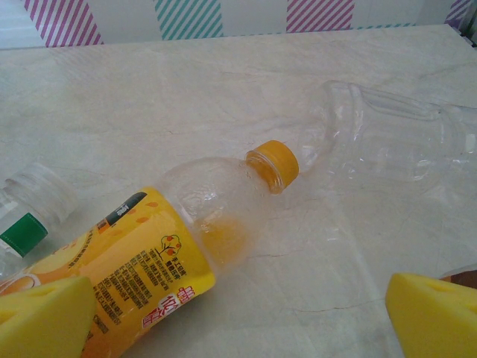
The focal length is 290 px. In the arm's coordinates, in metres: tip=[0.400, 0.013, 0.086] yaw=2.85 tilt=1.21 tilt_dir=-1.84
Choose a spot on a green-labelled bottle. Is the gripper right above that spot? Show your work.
Green-labelled bottle: at (22, 217)
Where the gripper would land: (247, 349)
Offset right in the image ≈ -0.125 m
Offset up in the image ≈ 0.059 m
Image right, in the arm's axes = (cos(yaw), sin(yaw)) = (cos(2.85), sin(2.85)) = (-0.958, 0.287)
Image up, in the arm's axes = (-sin(yaw), cos(yaw)) = (-0.287, -0.958)
Move = offset right × image right + offset up × image up = -0.125 × (-0.958, 0.287) + 0.059 × (-0.287, -0.958) = (0.103, -0.092) m
Goal = tip + move = (0.400, 0.013) + (0.103, -0.092) = (0.503, -0.079) m
Length of the move = √(0.103² + (-0.092)²) = 0.138 m
Lined up (within 0.02 m)? 0.138 ≥ 0.02, so no
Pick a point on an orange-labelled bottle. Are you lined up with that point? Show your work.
Orange-labelled bottle: at (141, 253)
Where the gripper would land: (247, 349)
Offset right in the image ≈ -0.040 m
Offset up in the image ≈ 0.023 m
Image right, in the arm's axes = (cos(yaw), sin(yaw)) = (cos(2.85), sin(2.85)) = (-0.958, 0.287)
Image up, in the arm's axes = (-sin(yaw), cos(yaw)) = (-0.287, -0.958)
Move = offset right × image right + offset up × image up = -0.040 × (-0.958, 0.287) + 0.023 × (-0.287, -0.958) = (0.032, -0.034) m
Goal = tip + move = (0.400, 0.013) + (0.032, -0.034) = (0.432, -0.021) m
Length of the move = √(0.032² + (-0.034)²) = 0.047 m
Lined up (within 0.02 m)? 0.047 ≥ 0.02, so no
